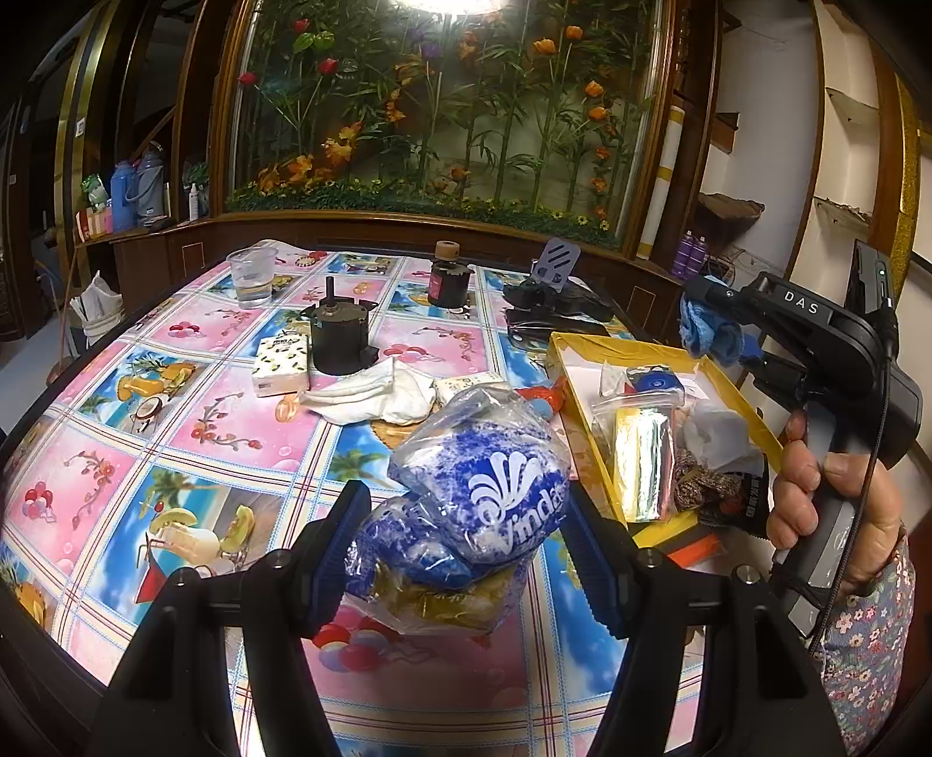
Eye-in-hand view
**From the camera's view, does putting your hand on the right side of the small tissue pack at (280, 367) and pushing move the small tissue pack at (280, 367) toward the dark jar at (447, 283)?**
no

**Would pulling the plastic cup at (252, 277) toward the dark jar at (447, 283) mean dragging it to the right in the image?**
yes

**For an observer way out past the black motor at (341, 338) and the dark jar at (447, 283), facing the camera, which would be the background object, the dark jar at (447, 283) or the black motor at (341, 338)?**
the black motor

